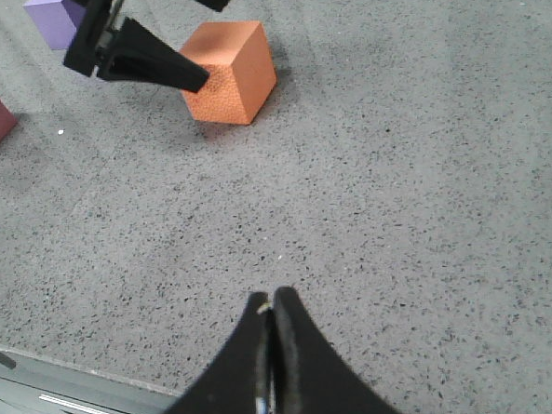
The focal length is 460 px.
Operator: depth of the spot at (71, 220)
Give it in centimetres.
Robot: The camera is 36.2 cm from the spot at (71, 220).
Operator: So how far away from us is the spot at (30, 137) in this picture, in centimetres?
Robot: Looks like 45.7 cm.
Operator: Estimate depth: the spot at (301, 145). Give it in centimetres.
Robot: Maybe 35.8 cm.
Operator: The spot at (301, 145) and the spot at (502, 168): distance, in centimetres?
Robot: Roughly 14.1 cm.
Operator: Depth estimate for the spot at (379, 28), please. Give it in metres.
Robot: The depth is 0.440 m.
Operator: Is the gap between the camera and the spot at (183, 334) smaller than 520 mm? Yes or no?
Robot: yes
